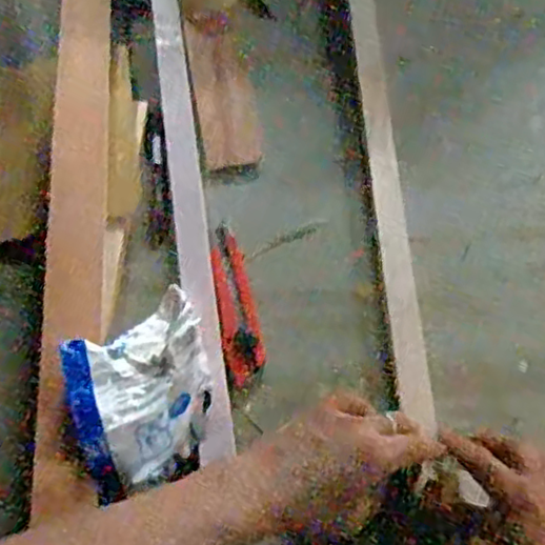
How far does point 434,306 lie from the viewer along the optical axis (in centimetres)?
63.3

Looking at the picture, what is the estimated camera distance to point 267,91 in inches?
28.84

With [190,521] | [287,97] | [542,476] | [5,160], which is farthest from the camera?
[287,97]

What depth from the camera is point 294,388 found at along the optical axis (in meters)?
0.603

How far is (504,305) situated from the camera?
0.651 meters

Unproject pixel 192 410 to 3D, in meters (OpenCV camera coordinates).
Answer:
(-0.063, 0.107, 0.564)

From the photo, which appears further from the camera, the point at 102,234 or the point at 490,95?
the point at 490,95

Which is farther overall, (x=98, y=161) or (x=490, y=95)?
(x=490, y=95)

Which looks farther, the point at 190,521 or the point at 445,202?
the point at 445,202

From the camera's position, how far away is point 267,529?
1.506 feet

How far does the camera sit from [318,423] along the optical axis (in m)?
0.503

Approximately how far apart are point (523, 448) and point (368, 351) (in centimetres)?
14.1

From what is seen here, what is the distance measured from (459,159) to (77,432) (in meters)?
0.438

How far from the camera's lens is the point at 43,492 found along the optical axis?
0.530 m

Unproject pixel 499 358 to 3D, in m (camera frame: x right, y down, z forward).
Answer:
(0.200, 0.075, 0.630)

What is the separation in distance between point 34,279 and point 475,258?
40.3 cm

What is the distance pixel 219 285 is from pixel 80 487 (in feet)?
0.647

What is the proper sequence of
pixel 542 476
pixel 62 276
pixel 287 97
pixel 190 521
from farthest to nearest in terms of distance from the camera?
pixel 287 97, pixel 62 276, pixel 542 476, pixel 190 521

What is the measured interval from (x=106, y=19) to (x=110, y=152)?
154mm

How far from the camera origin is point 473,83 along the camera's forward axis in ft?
2.454

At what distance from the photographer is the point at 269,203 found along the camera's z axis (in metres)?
0.672

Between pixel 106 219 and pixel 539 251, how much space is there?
16.09 inches

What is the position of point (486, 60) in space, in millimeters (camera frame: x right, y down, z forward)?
(237, -235, 763)
